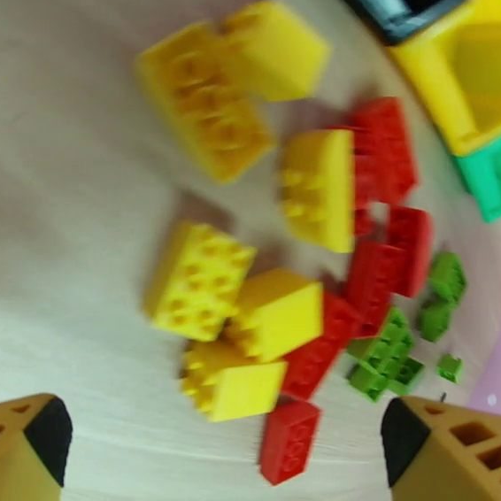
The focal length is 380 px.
Operator: Let me know whether the yellow lego at pixel (203, 277) exceeds 0.7 inches in width.
Robot: yes
